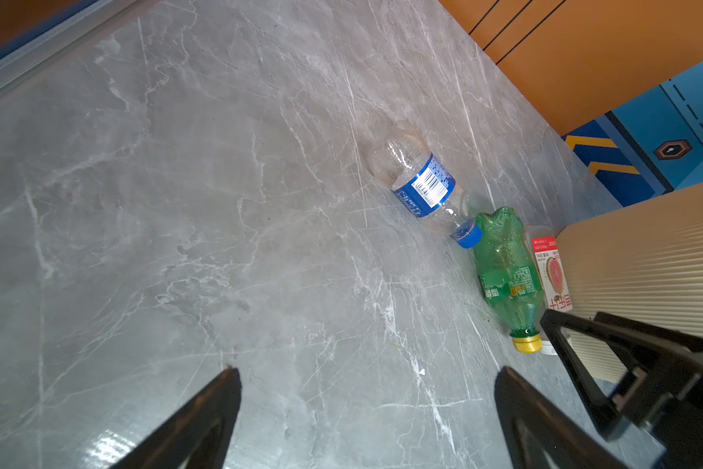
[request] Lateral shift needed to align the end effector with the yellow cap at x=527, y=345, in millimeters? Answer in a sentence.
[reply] To line the gripper up with the yellow cap at x=527, y=345, it needs to move 186 mm to the right.
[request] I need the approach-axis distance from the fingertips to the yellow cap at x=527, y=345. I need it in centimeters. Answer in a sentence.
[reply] The forward offset of the yellow cap at x=527, y=345 from the gripper's fingertips along the gripper's pointing direction is 15.5 cm.
